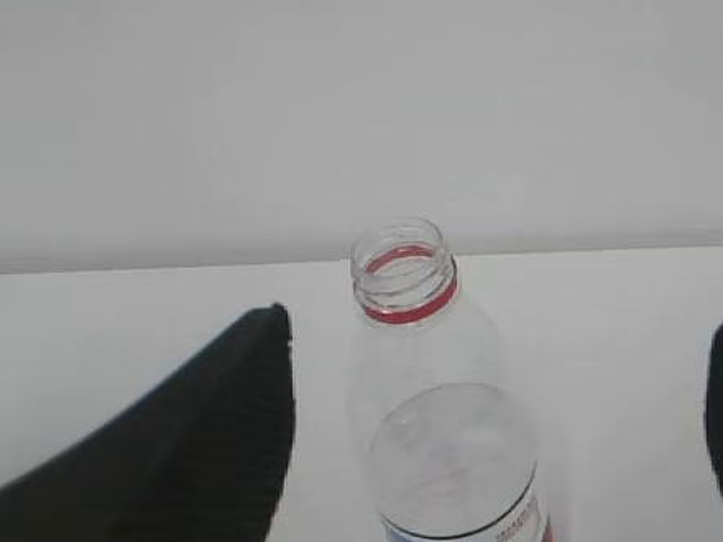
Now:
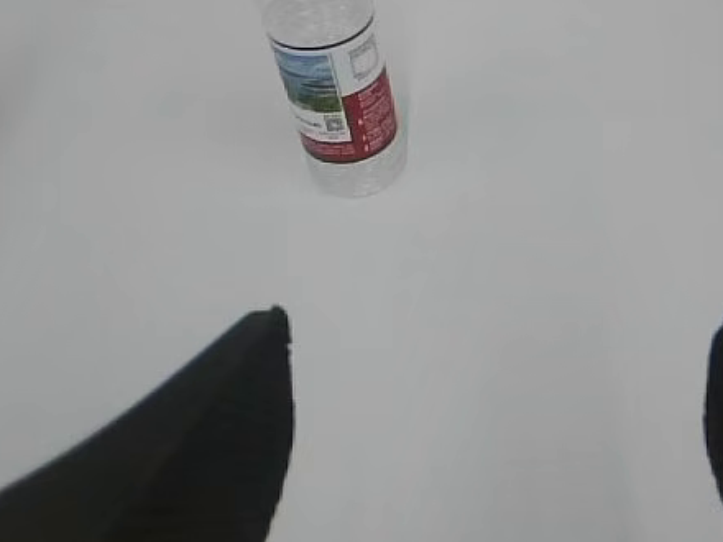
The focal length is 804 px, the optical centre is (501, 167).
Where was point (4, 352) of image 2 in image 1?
out of view
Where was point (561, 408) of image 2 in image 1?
out of view
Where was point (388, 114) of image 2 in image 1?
out of view
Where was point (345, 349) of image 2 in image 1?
out of view
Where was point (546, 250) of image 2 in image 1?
out of view
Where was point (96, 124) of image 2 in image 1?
hidden
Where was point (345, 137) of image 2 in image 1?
out of view
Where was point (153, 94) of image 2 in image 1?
hidden
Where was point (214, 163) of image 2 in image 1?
out of view
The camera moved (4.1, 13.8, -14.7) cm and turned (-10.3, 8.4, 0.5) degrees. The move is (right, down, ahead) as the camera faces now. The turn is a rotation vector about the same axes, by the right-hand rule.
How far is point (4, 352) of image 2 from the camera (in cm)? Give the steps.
Same point in image 1: out of view, so can't triangulate
Estimated depth: about 44.2 cm
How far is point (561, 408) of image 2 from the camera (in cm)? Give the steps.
Same point in image 1: out of view, so can't triangulate
Estimated depth: about 40.6 cm
